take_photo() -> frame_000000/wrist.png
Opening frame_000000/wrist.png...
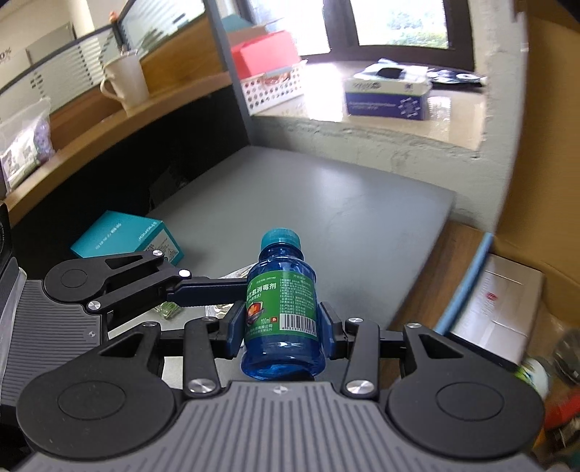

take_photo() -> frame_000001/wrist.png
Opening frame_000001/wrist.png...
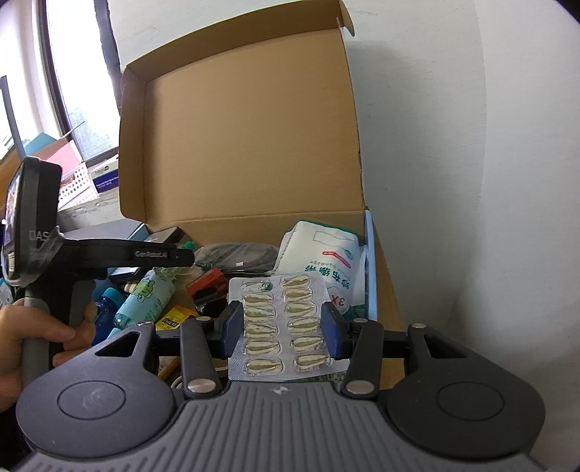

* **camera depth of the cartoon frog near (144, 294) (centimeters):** 25.3
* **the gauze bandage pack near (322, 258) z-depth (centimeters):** 25.5
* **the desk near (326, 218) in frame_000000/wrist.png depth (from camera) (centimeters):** 29.8
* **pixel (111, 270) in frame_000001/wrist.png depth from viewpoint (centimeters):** 30.6
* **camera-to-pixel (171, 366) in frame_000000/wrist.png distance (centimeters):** 20.3
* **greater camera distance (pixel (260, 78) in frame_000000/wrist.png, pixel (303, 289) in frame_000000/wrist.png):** pixel (260, 78) in frame_000000/wrist.png
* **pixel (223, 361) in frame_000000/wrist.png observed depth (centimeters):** 20.0
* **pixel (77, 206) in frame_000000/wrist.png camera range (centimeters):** 42.6
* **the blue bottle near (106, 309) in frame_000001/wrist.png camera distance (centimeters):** 25.4
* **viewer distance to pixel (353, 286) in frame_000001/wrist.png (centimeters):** 24.3
